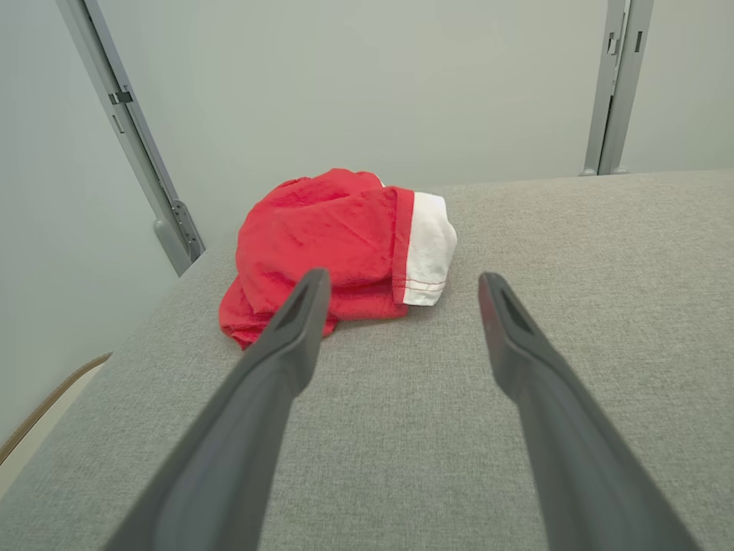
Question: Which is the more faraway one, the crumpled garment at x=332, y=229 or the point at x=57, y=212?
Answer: The point at x=57, y=212.

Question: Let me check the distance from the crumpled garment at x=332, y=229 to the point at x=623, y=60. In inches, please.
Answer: 28.7 in.

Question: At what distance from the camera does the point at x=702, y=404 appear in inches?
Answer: 7.5 in.

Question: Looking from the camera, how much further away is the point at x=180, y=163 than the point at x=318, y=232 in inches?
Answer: 24.1 in.

